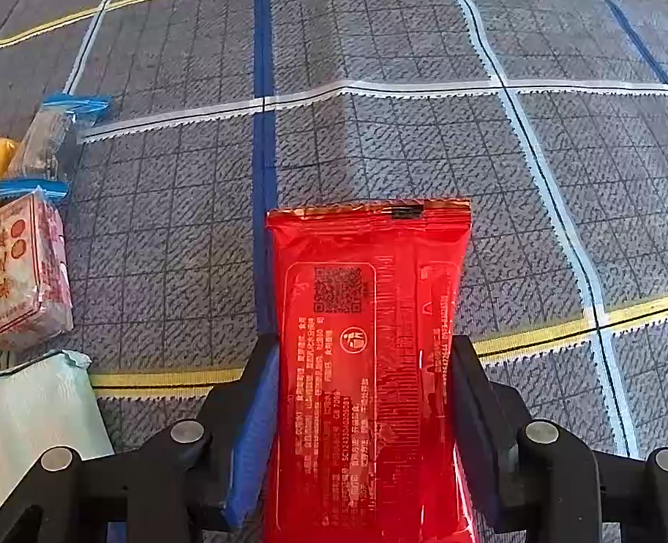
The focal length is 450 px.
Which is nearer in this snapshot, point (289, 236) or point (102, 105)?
point (289, 236)

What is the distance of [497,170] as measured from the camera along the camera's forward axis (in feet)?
0.508

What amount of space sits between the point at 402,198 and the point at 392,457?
0.085m

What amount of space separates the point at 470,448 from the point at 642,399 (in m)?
0.078

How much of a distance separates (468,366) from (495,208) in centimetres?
7.0

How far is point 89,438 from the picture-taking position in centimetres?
11.1

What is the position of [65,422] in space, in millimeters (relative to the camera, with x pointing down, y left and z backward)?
(46, 79, -110)

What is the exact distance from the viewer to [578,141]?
158 mm

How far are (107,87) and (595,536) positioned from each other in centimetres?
23.8

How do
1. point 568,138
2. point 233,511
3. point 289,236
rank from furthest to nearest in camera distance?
point 568,138
point 289,236
point 233,511

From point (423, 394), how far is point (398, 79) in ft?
0.424

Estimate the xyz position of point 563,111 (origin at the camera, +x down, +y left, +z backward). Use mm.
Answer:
(-67, -98, -165)

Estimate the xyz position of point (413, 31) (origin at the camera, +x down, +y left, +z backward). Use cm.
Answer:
(-11.2, -3.7, -18.7)

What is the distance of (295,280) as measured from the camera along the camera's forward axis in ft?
0.408

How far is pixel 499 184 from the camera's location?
15.3cm

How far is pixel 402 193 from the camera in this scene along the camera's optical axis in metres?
0.151

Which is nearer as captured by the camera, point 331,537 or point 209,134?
point 331,537

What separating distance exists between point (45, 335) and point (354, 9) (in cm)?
19.8

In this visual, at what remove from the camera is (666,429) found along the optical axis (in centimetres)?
11.2

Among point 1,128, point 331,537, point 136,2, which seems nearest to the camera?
point 331,537

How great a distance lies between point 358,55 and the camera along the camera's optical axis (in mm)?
181

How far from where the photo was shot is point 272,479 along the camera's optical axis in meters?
0.105
